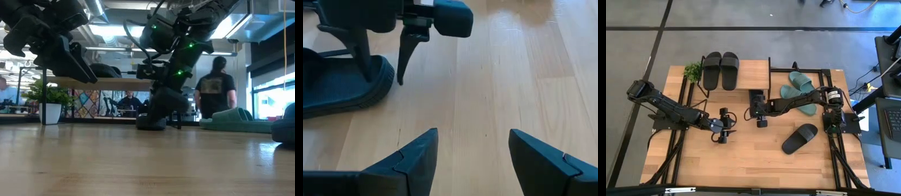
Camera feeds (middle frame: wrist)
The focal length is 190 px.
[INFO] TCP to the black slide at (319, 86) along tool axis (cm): 16.7
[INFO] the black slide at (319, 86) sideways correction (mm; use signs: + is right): -208
